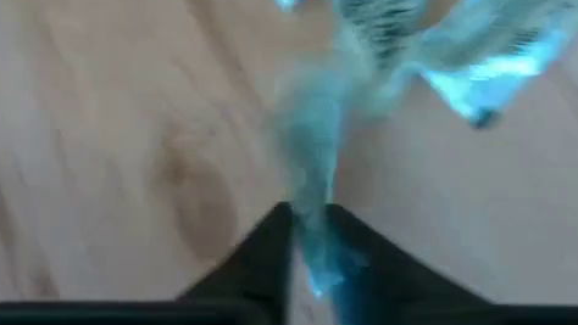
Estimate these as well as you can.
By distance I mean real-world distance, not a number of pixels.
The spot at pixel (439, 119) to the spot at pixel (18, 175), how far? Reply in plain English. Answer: They're about 128 millimetres apart.
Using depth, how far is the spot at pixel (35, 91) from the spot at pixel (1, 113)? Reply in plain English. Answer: Straight line: 13 millimetres.
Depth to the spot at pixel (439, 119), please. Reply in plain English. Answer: 117 millimetres from the camera.
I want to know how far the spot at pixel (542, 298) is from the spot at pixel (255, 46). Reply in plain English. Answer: That's roughly 108 millimetres.
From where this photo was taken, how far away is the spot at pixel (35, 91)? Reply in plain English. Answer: It's roughly 123 millimetres from the lens.
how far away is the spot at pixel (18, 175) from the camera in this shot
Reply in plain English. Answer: Its depth is about 117 millimetres.
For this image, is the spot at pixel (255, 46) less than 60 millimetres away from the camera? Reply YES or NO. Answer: NO.
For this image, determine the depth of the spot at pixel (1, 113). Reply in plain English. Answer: Roughly 121 millimetres.
